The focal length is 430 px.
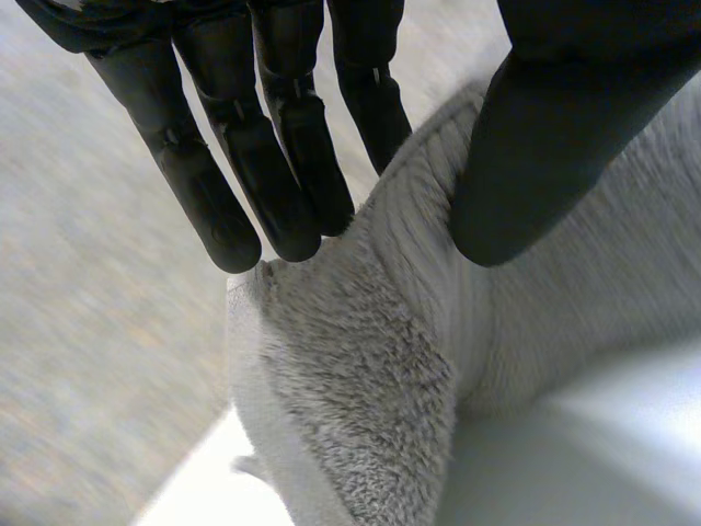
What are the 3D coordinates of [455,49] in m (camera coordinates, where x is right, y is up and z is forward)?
(0.159, 0.333, 0.656)

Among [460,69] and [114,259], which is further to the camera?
[460,69]

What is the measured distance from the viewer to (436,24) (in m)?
0.64

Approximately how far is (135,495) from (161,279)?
276mm

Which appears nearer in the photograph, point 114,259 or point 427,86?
point 114,259

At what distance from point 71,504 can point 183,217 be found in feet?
1.22

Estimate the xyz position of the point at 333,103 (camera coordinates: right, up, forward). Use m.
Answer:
(-0.025, 0.227, 0.596)

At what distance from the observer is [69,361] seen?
0.51 metres

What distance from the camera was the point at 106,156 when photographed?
50.5 centimetres

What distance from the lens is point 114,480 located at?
0.53m

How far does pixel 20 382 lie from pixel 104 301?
4.96 inches

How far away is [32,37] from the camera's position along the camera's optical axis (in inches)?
18.62

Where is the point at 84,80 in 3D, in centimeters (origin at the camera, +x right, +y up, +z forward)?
(-30.8, 21.5, 49.3)

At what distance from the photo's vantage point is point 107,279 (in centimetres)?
51.4

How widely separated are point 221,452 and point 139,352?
0.530 feet

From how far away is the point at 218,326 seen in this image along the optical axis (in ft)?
1.84

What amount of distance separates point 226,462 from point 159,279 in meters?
0.23

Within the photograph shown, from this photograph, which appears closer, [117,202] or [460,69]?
[117,202]

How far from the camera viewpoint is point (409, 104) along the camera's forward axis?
2.084 ft

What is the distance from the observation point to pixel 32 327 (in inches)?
19.30

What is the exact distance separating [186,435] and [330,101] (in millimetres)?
487
